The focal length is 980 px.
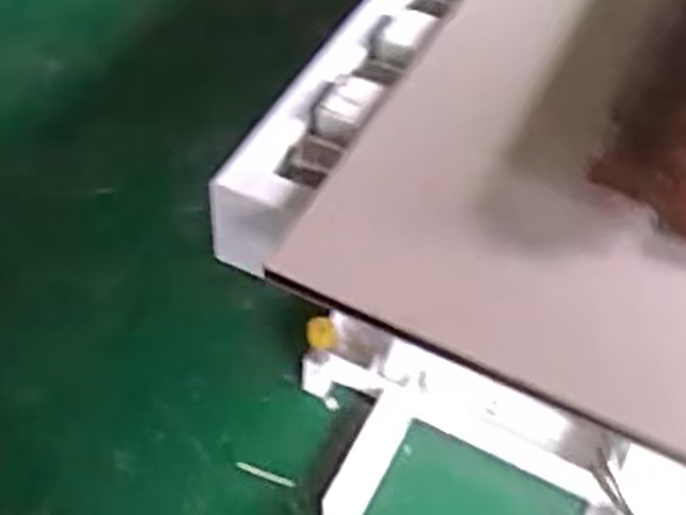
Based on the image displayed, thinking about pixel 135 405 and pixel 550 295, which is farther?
pixel 135 405

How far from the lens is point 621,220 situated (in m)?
1.026

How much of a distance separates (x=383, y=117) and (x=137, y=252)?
91.1 centimetres

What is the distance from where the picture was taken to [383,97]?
115.5 cm

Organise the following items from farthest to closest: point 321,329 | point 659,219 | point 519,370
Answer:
1. point 321,329
2. point 659,219
3. point 519,370

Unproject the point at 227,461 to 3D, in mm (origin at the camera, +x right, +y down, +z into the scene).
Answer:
(-193, 332, 1657)

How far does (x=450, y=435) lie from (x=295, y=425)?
0.859ft

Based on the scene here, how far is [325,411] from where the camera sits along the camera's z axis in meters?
1.700

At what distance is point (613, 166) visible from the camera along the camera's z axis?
980 mm

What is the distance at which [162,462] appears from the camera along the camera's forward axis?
1.648 metres

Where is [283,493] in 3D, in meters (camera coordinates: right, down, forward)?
(-0.099, 0.376, 1.627)

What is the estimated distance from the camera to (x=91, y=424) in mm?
1682

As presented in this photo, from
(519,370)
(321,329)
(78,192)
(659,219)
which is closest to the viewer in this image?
(519,370)

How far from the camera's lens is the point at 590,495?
1638mm

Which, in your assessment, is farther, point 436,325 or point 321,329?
point 321,329

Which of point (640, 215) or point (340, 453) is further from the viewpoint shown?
point (340, 453)

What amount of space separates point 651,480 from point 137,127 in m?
1.208

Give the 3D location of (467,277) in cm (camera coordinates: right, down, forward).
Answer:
(12.2, 1.8, 98.0)

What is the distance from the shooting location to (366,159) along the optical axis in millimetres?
1086

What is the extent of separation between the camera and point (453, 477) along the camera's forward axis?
5.482 ft

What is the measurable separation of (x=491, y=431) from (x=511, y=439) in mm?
35

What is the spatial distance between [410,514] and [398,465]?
80 mm

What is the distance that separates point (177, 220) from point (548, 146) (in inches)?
40.04
